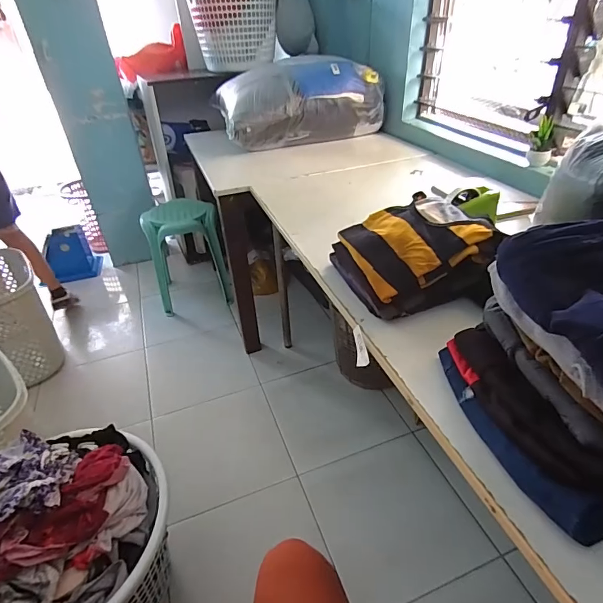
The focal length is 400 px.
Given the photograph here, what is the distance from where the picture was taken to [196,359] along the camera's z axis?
1849 millimetres

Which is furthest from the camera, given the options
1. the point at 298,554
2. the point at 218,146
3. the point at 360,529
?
the point at 218,146

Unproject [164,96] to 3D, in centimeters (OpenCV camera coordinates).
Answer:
(-60.6, -90.5, 178.2)

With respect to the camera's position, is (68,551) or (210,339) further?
(210,339)

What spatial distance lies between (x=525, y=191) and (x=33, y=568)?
1.422m

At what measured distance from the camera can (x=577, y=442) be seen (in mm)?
413

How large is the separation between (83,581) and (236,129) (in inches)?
51.31

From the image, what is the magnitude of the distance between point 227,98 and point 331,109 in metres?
0.419

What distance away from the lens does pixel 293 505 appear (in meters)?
1.153

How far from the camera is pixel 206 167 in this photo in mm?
1669

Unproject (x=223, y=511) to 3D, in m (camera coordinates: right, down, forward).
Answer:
(-0.223, 0.599, 1.153)

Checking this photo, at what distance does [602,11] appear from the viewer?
3.123ft

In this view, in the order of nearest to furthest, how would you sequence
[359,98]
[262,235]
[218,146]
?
[359,98]
[218,146]
[262,235]

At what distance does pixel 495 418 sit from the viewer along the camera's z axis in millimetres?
501

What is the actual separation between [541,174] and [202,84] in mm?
1463

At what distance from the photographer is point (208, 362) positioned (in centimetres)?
188.0

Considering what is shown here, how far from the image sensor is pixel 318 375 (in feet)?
4.989

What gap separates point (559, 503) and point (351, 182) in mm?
989

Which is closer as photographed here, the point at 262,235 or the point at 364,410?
the point at 364,410

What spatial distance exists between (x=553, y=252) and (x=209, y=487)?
112.3cm

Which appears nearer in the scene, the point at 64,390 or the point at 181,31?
the point at 64,390

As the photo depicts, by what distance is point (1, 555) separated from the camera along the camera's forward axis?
68.1 cm

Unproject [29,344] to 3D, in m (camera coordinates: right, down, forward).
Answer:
(-1.032, 0.164, 1.533)
